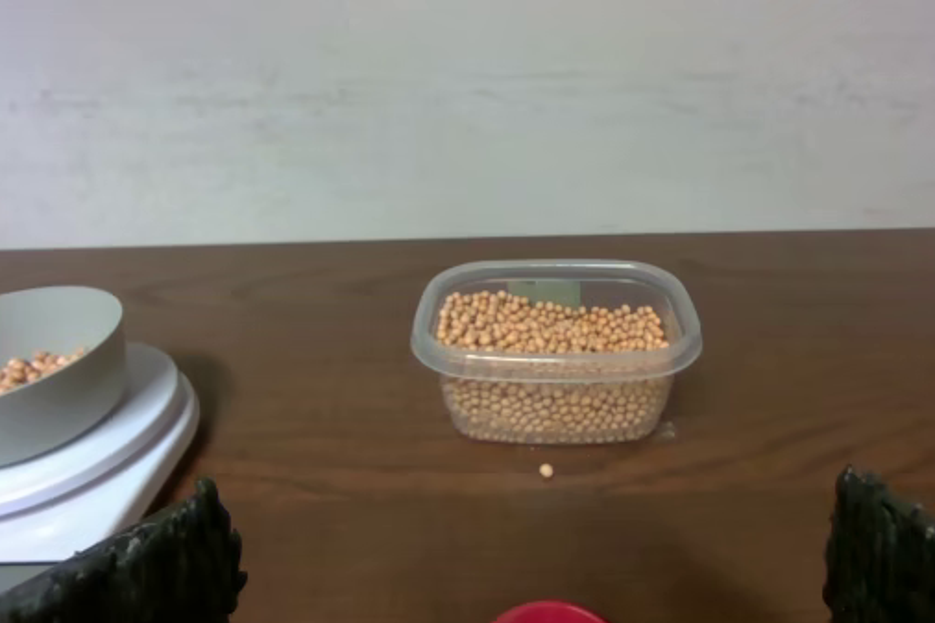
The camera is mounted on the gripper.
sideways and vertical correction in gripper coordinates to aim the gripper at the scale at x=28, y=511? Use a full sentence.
To line the gripper up with the scale at x=28, y=511 in its own frame, it should move 9.4 inches to the left and 5.0 inches down.
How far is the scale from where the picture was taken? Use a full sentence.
From the viewpoint of this photo, the scale is 11.3 inches away.
